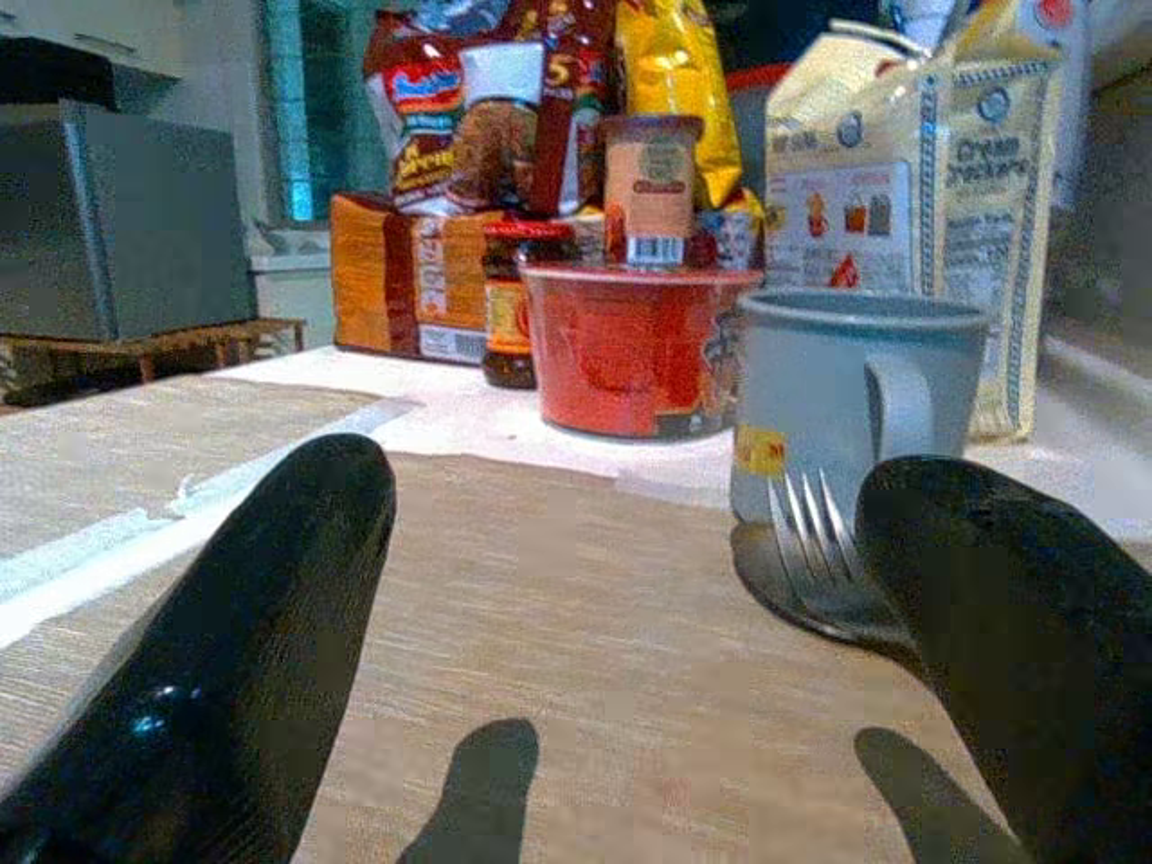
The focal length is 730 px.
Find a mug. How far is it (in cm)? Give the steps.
Pixel: (861, 378)
Endpoints: (740, 403), (970, 413)
Apparent span = √((970 - 740)² + (413 - 403)²) = 230 px
Physical span ≈ 7.1 cm
Depth = focal length · physical span / apparent span = 730 · 7.1 / 230 = 22.5 cm
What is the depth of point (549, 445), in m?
0.358
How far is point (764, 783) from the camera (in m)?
0.138
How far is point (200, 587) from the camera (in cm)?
6.3
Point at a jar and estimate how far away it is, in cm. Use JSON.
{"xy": [513, 242], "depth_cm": 45.8}
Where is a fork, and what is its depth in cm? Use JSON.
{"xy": [850, 612], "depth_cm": 19.2}
